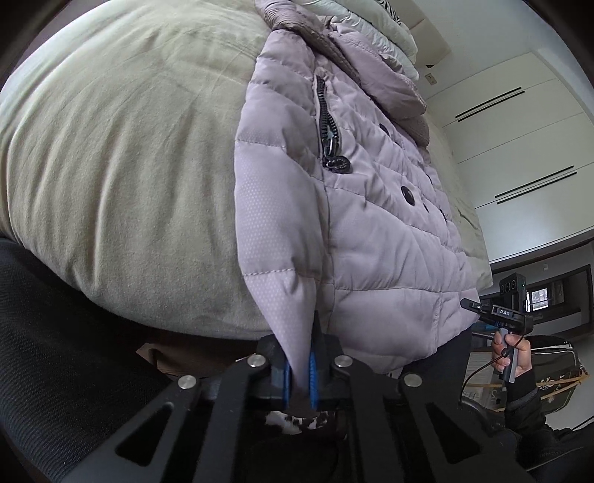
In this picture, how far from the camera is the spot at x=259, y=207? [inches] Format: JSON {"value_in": 3.8}
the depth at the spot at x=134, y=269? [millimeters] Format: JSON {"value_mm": 100}
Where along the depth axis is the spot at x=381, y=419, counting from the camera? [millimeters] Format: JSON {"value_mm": 47}
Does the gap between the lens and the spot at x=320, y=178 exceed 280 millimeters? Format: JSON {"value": false}
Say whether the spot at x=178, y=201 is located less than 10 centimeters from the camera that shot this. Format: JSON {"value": false}
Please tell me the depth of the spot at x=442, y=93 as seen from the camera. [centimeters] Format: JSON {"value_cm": 168.0}
